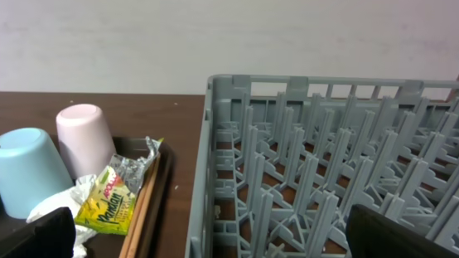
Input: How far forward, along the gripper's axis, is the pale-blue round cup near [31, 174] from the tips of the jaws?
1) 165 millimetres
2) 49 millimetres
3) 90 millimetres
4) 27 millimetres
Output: 1) 165 millimetres
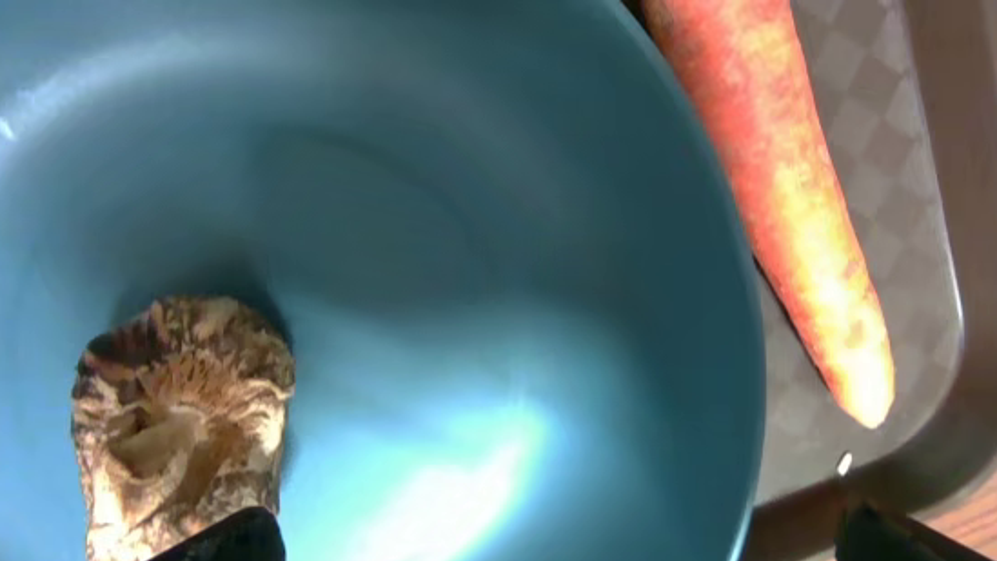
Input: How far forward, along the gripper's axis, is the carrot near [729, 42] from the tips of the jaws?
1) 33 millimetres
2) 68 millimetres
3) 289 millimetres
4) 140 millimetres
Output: 2) 68 millimetres
